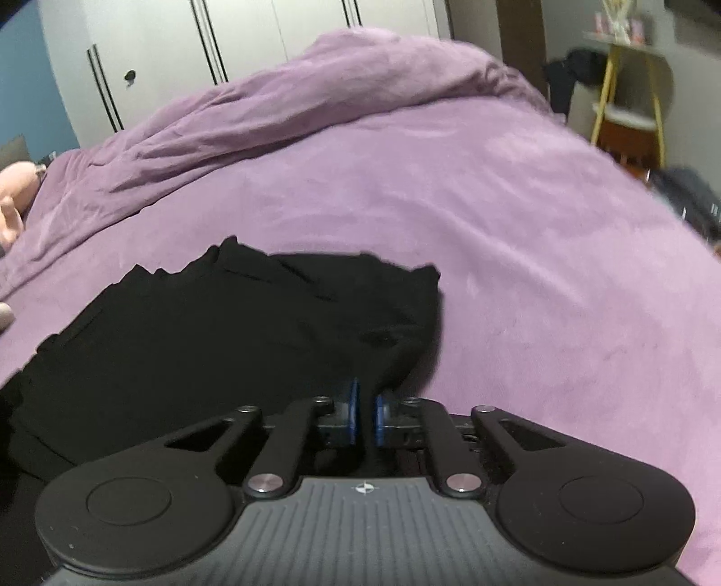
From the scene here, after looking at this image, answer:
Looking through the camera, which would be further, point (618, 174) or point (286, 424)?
point (618, 174)

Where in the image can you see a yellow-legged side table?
(657,112)

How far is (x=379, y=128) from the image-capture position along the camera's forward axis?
0.50 meters

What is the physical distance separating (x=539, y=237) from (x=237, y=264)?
0.24 meters

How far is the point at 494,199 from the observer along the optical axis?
265mm

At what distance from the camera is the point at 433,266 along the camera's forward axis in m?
0.21

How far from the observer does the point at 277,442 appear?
0.238 ft

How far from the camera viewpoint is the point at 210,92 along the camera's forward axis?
0.65m

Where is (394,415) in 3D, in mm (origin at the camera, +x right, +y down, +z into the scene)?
(9, 34, 101)

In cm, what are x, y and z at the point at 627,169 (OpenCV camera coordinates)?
(136.6, -70.5, 122.7)

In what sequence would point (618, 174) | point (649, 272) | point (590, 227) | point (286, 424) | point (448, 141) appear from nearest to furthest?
1. point (286, 424)
2. point (649, 272)
3. point (590, 227)
4. point (618, 174)
5. point (448, 141)

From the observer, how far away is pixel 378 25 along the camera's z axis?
4.379ft

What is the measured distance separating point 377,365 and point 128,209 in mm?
671

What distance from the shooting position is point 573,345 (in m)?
0.15

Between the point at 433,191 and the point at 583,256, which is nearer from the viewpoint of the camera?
the point at 583,256

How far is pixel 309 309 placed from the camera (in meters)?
0.21

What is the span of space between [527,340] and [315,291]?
135mm

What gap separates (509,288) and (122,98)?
93.64 inches
